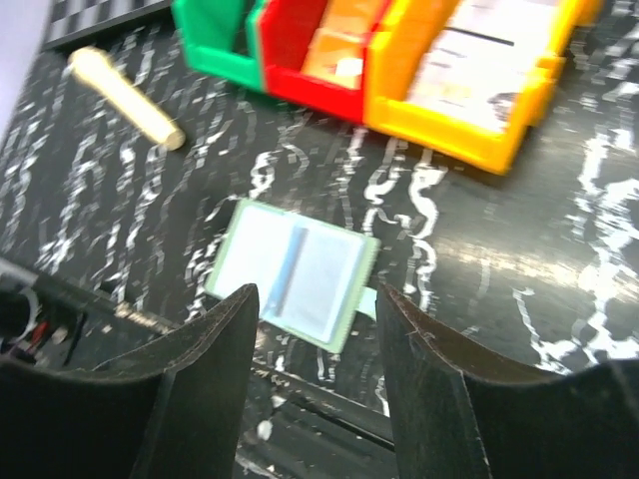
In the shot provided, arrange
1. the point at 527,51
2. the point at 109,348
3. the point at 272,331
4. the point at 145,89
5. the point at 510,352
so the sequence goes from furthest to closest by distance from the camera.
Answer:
1. the point at 145,89
2. the point at 109,348
3. the point at 272,331
4. the point at 527,51
5. the point at 510,352

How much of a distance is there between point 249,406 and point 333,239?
0.575 feet

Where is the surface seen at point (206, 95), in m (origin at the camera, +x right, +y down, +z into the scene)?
(-0.137, -0.179, 0.470)

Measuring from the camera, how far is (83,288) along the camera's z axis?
19.19 inches

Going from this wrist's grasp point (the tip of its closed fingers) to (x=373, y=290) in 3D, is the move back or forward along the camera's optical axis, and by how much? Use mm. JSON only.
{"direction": "forward", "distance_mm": 184}

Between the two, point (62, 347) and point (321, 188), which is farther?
point (62, 347)

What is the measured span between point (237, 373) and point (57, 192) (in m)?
0.573

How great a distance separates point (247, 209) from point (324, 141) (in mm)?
104

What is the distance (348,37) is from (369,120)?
0.361 ft

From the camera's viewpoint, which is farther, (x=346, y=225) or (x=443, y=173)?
(x=346, y=225)

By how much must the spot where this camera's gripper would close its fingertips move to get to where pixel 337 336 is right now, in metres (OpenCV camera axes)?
(0.017, 0.060, 0.185)

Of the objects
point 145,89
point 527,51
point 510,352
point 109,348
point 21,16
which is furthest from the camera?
point 21,16

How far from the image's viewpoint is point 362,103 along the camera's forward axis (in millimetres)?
321

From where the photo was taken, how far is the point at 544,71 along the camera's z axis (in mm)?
239

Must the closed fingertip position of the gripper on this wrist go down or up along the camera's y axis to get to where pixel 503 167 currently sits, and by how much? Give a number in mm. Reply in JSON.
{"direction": "up", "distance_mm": 75}

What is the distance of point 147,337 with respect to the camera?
1.413ft

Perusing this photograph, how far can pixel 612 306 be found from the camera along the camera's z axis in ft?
0.864

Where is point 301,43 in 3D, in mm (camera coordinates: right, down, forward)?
(-19, -198, 385)

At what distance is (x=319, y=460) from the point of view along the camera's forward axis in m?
0.326

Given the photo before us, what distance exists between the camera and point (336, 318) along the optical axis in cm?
33.6

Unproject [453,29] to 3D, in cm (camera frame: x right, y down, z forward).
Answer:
(11.4, -18.3, 33.2)

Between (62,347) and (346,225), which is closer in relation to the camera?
(346,225)

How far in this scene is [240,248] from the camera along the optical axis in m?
0.394

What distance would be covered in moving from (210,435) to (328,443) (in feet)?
0.890

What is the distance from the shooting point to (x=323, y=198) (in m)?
0.373

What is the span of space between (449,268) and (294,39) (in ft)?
0.859

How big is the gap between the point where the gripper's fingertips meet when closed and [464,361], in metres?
0.078
